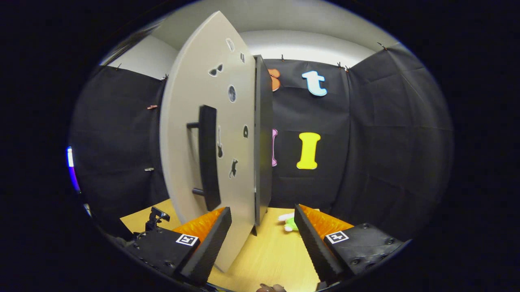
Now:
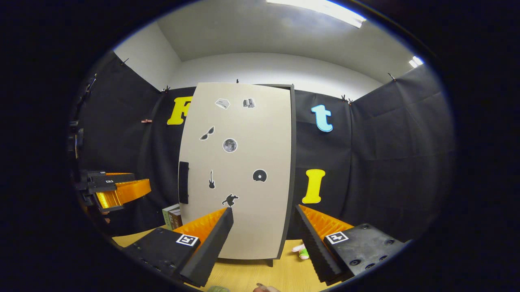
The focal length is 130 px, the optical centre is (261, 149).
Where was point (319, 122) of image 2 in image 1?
[310, 86]
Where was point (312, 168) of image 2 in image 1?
[306, 132]
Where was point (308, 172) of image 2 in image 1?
[301, 135]
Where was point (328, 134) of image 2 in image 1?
[322, 98]
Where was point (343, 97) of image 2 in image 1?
[338, 64]
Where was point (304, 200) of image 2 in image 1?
[298, 165]
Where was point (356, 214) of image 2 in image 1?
[356, 184]
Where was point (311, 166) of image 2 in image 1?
[305, 129]
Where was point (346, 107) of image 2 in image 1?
[343, 74]
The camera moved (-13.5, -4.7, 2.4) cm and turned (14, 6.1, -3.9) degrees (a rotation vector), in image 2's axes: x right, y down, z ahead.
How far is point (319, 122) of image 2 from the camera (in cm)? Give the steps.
Match in image 1: (310, 86)
Lens distortion: too large to triangulate
Depth by eye ≈ 88.3 cm
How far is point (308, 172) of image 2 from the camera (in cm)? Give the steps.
Match in image 1: (301, 135)
Lens distortion: small
Corrected for the turn = (301, 135) rotated by (-14, -6.1, 3.9) degrees = (286, 169)
Disparity in x = 286 − 308 = -22 px
Pixels from centre = 286 − 261 = 25 px
Depth = (focal length × move right − pixels from centre × move ahead) ÷ disparity = (130 × (-13.5) − 25 × 2.4) ÷ (-22) = (-1755 − 60) ÷ (-22) = -1815 ÷ (-22) = 82.5 cm
